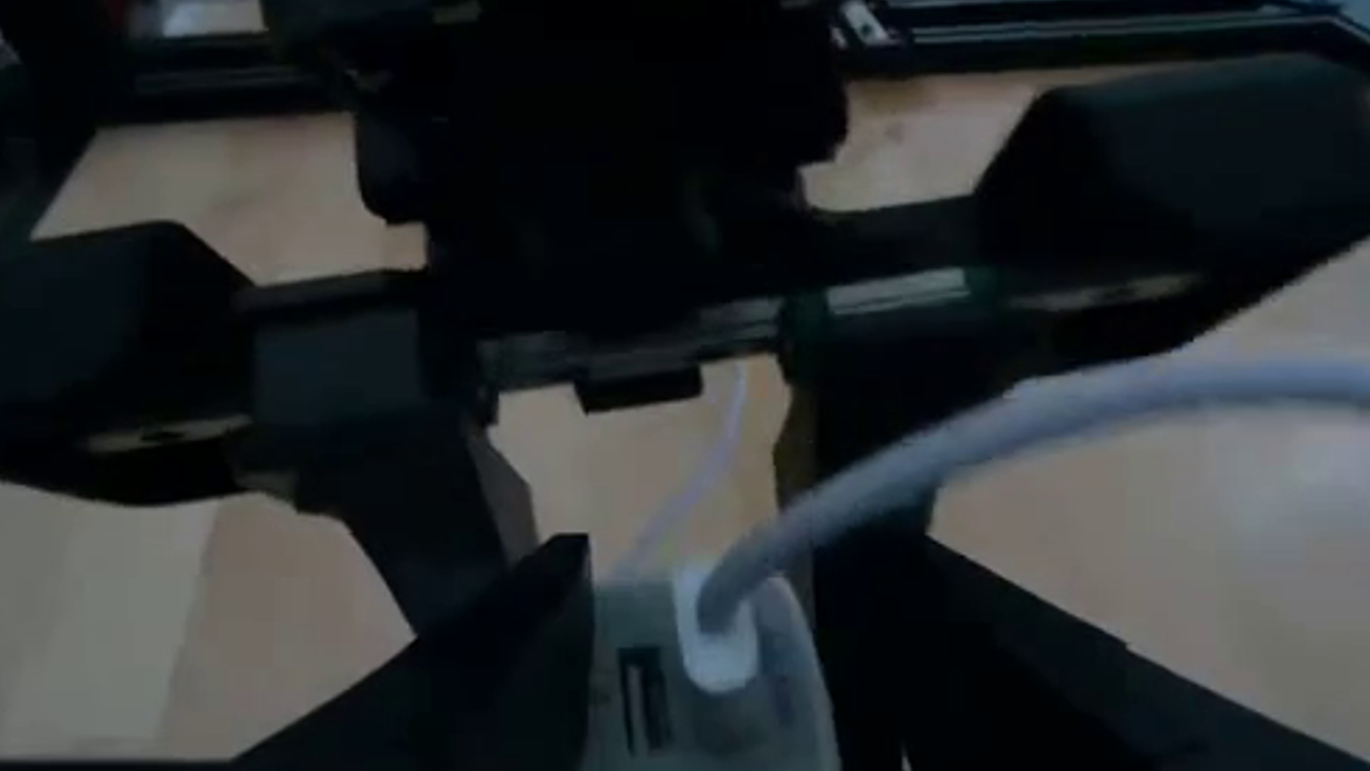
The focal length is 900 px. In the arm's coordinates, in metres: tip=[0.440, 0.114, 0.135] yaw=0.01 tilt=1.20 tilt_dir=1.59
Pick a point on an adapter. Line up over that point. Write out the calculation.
Adapter: at (699, 719)
Spot straight below the gripper: below the image
Offset right in the image: about -0.004 m
Offset up in the image: about -0.023 m (measured in the arm's xy plane; from this camera angle, the point appears above the landing spot)
Image right, in the arm's axes = (cos(yaw), sin(yaw)) = (cos(0.01), sin(0.01)) = (1.000, 0.010)
Image up, in the arm's axes = (-sin(yaw), cos(yaw)) = (-0.010, 1.000)
Move = offset right * image right + offset up * image up = -0.004 * (1.000, 0.010) + (-0.023) * (-0.010, 1.000) = (-0.004, -0.023) m
Target = tip + move = (0.440, 0.114) + (-0.004, -0.023) = (0.436, 0.091) m
Distance to move = sqrt((-0.004)^2 + (-0.023)^2) = 0.023 m
Lined up to begin with (within 0.02 m)? 0.023 >= 0.02, so no
